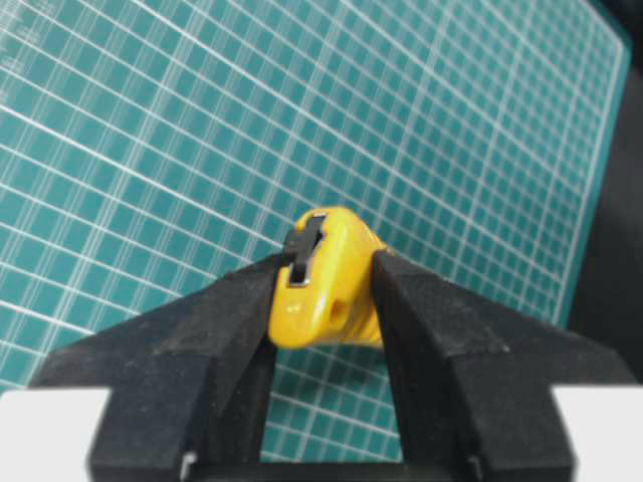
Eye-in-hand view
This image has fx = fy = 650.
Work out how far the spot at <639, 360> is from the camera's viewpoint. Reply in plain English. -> The distance from the camera to the spot at <639, 360> comes out to 36.8 cm.
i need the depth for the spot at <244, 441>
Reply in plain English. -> The depth of the spot at <244, 441> is 11.6 cm.
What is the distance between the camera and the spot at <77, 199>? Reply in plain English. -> The photo places the spot at <77, 199> at a depth of 18.6 cm.
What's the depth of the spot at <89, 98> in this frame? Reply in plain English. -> The spot at <89, 98> appears at a camera distance of 18.5 cm.
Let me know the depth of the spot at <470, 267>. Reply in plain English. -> The camera sees the spot at <470, 267> at a depth of 28.4 cm.
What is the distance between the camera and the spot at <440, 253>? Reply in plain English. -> The estimated depth of the spot at <440, 253> from the camera is 27.3 cm.
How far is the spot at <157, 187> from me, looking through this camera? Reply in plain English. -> The spot at <157, 187> is at a depth of 19.9 cm.
